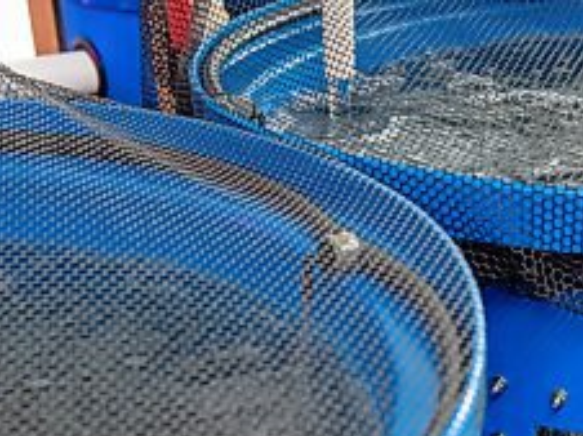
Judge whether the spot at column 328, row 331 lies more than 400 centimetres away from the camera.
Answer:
no
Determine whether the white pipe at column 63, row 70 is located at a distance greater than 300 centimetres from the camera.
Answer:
yes
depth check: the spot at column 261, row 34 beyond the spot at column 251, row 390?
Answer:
yes
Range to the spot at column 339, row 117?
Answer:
The spot at column 339, row 117 sits about 278 centimetres away.
